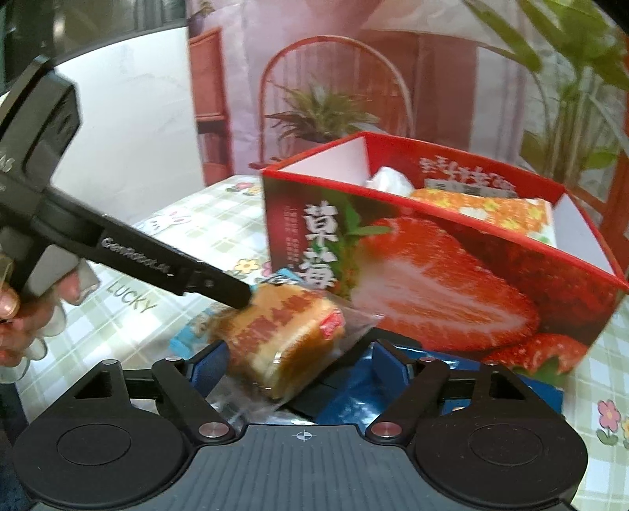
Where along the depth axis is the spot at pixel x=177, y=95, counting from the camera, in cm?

Roughly 90.2 cm from the viewpoint.

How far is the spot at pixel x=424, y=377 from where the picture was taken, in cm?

About 8.0 cm from the camera.

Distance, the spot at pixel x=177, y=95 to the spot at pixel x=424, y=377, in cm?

About 120.0 cm.

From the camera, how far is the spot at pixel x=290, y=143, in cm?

Roughly 70.1 cm from the viewpoint.

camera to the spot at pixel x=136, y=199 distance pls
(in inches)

Depth: 40.5 in.

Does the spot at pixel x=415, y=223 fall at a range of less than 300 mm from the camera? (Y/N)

Y

